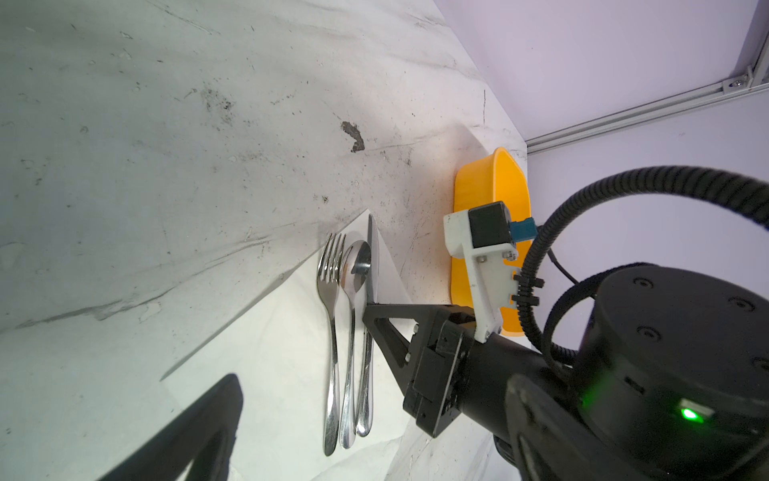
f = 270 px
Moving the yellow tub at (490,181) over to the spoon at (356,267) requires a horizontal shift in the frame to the left.
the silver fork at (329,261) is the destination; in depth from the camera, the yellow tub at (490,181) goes closer
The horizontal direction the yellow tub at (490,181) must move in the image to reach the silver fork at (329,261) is left.
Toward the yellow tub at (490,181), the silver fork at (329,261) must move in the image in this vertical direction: up.
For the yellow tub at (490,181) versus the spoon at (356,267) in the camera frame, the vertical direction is up.
